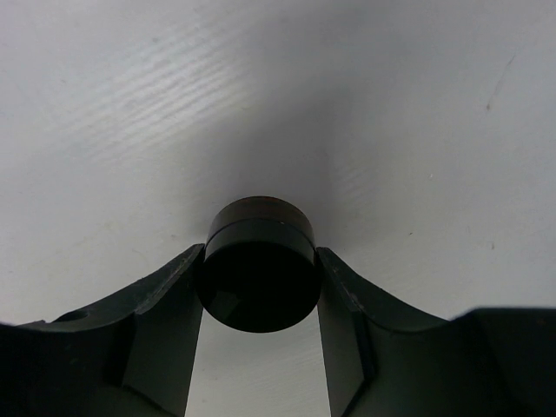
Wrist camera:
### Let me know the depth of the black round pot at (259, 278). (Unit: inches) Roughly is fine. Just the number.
5

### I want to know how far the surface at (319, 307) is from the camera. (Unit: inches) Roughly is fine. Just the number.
6

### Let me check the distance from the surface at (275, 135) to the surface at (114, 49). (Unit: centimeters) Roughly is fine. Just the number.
7

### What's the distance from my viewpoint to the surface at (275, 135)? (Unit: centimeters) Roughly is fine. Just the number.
14

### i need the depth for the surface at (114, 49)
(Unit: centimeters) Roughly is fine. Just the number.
13

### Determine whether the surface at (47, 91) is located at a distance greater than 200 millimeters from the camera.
No.

